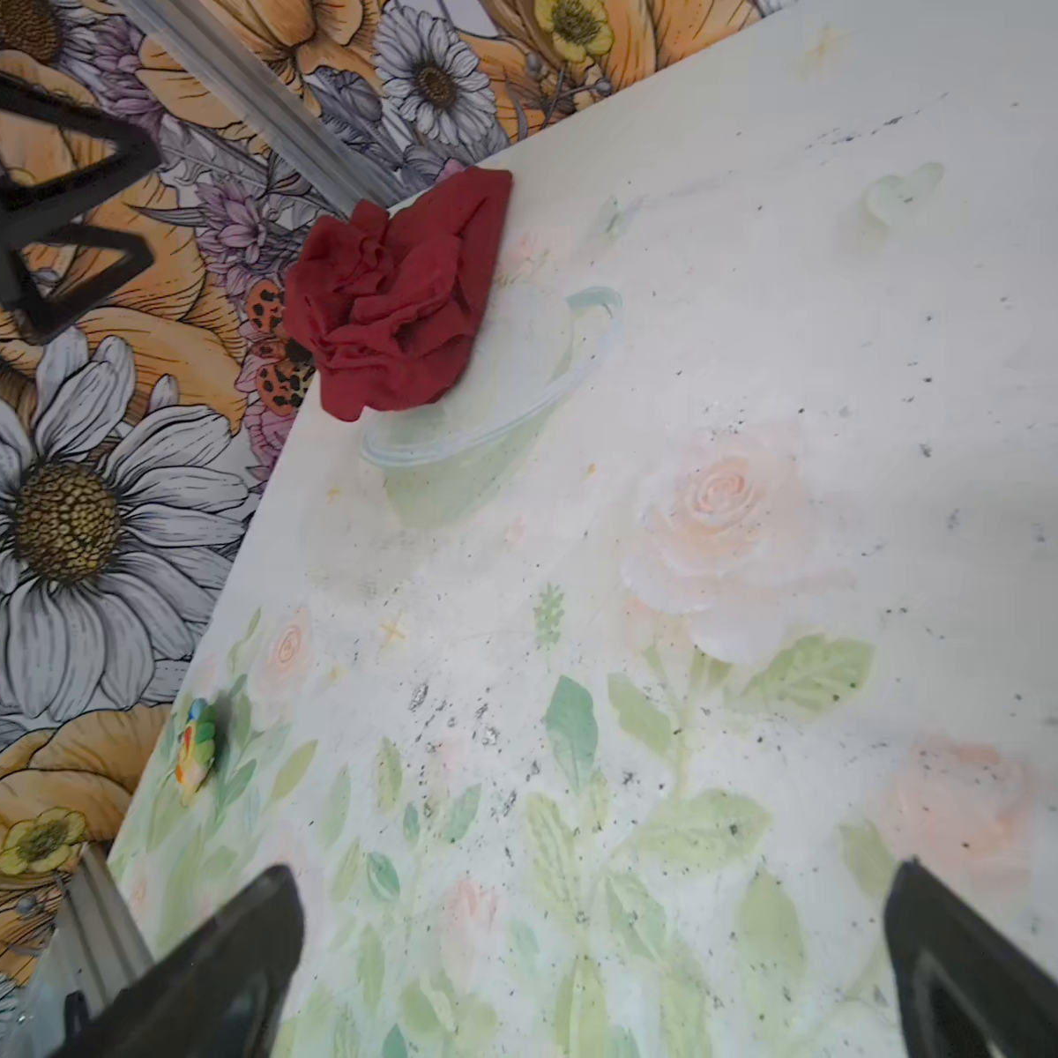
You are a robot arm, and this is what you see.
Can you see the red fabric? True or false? True
